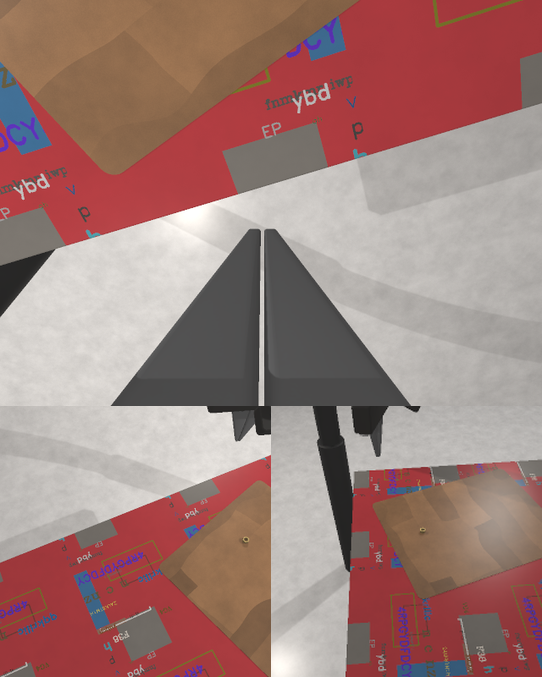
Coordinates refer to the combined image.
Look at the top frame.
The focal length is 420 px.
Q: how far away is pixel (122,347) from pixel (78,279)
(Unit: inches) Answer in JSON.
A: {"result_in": 10}
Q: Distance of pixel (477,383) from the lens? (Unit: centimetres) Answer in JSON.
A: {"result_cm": 141}
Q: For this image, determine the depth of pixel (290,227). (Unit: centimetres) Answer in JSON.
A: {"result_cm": 112}
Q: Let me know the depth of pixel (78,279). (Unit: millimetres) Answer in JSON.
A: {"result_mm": 1167}
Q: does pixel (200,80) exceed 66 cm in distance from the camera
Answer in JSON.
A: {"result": false}
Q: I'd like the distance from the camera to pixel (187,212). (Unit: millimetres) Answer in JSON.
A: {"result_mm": 1093}
